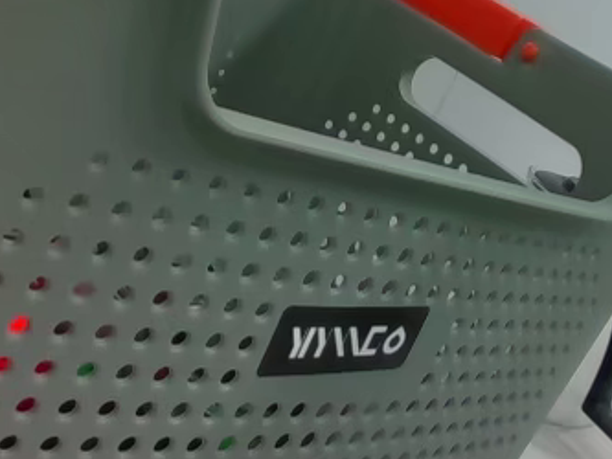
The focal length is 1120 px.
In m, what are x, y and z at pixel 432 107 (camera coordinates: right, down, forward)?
(0.080, -0.078, 0.706)

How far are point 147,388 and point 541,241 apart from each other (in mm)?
136

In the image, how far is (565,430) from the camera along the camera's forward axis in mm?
617

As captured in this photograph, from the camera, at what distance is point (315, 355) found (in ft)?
1.00

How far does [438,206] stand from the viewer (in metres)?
0.30

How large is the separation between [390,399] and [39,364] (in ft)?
0.40

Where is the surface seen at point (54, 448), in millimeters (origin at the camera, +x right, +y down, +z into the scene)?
(-58, 51, 271)

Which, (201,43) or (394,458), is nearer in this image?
(201,43)

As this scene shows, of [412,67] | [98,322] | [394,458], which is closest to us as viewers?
[98,322]

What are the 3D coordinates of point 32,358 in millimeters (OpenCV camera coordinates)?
(-59, 28, 253)

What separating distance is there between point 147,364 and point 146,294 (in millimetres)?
21

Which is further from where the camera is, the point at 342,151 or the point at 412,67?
the point at 412,67

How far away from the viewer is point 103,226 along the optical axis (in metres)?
0.24

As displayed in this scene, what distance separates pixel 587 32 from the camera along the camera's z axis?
0.76m

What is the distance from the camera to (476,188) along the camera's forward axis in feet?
0.97

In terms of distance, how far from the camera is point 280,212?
10.61 inches

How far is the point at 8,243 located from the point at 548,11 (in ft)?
1.83

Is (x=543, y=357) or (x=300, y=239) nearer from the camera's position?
(x=300, y=239)

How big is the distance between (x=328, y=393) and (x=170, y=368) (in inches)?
2.32

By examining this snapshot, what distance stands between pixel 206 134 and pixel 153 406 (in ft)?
0.25

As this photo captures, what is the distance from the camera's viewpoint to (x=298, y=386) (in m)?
0.31

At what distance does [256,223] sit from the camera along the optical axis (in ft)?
0.88

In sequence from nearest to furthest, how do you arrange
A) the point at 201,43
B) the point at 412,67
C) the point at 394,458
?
1. the point at 201,43
2. the point at 394,458
3. the point at 412,67
